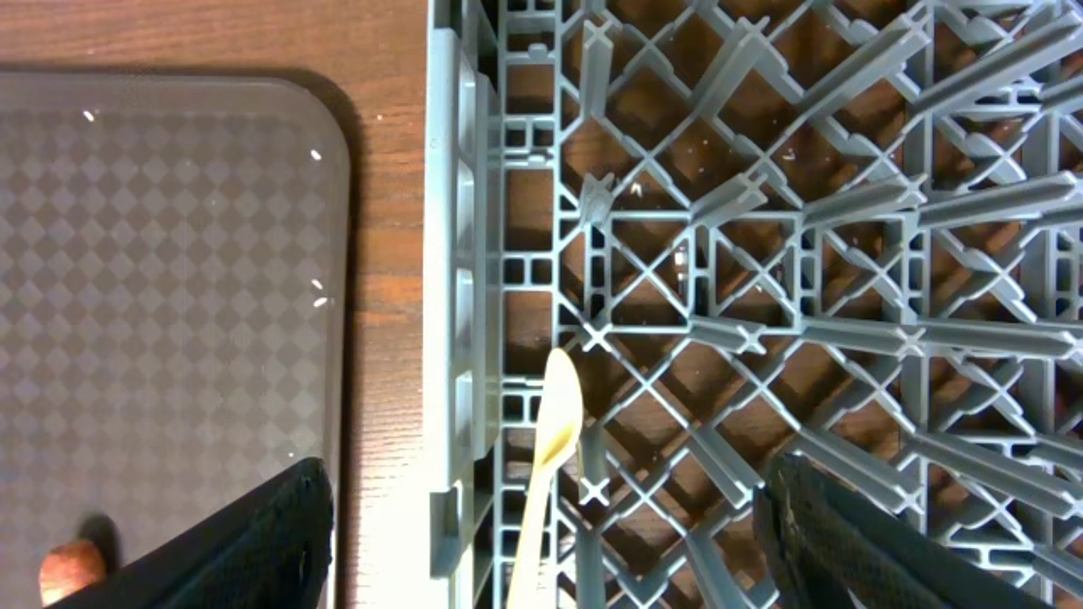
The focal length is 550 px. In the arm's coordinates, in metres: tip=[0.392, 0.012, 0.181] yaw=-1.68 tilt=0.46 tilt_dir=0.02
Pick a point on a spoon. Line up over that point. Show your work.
Spoon: pixel (559, 430)
Going straight down, the gripper lands at: (560, 389)
Offset right in the picture ≈ 0.000 m
Offset up in the picture ≈ -0.019 m
Picture right, in the arm's axes = (cos(yaw), sin(yaw)) = (cos(-1.68), sin(-1.68)) = (-0.109, -0.994)
Picture up, in the arm's axes = (-sin(yaw), cos(yaw)) = (0.994, -0.109)
Move = offset right × picture right + offset up × picture up = 0.000 × (-0.109, -0.994) + (-0.019) × (0.994, -0.109) = (-0.019, 0.002) m
Target = tip + move = (0.392, 0.012) + (-0.019, 0.002) = (0.373, 0.014) m
Distance to move = √((-0.019)² + 0.002²) = 0.019 m
Already lined up (within 0.02 m)? 0.019 < 0.02, so yes
